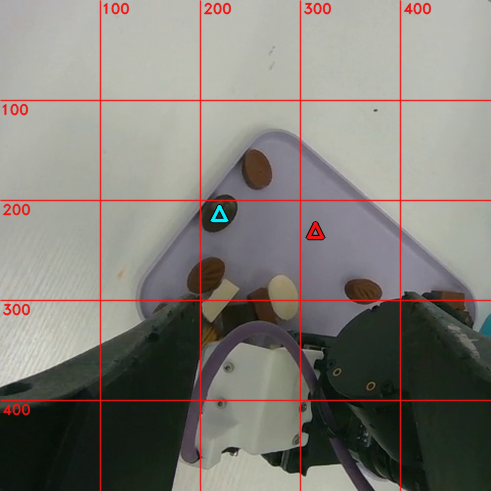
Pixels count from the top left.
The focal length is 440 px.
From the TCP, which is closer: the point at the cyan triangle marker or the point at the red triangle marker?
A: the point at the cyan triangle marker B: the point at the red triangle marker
A
